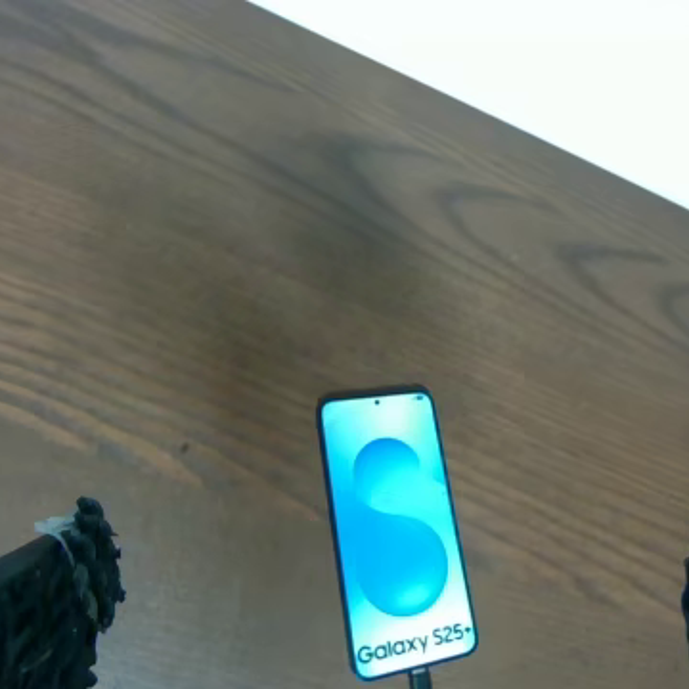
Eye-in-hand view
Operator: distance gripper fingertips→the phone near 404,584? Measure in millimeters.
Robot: The gap is 280 millimeters.
